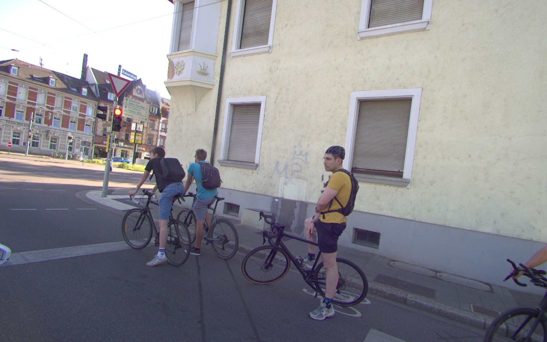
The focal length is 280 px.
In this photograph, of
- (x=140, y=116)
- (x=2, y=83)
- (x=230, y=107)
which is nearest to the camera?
(x=230, y=107)

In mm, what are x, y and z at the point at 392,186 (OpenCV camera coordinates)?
(2612, 170, 6254)

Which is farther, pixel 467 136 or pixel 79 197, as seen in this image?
pixel 79 197

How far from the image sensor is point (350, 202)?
129 inches

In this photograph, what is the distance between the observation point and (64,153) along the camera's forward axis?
166 ft

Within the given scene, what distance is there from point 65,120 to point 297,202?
191 feet

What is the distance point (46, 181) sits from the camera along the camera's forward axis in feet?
41.2

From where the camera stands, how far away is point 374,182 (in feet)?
20.9

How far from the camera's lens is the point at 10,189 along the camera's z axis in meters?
9.18

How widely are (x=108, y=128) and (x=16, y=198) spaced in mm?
56239

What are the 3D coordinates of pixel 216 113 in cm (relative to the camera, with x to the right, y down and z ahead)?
(-189, -203, 905)

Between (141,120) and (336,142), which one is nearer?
(336,142)

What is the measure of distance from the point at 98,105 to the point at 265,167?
59185mm

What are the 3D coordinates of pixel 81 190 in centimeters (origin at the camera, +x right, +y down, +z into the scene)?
(-781, 47, 1135)

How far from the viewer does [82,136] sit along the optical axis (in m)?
52.7

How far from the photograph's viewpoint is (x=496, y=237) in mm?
5218

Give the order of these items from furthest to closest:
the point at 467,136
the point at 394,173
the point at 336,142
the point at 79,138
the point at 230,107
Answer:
the point at 79,138
the point at 230,107
the point at 336,142
the point at 394,173
the point at 467,136

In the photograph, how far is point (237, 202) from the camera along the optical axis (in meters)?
8.38

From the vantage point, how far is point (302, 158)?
745cm

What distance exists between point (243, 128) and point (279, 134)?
144cm

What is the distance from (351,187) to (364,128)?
3.98 m

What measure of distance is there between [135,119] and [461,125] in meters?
10.5
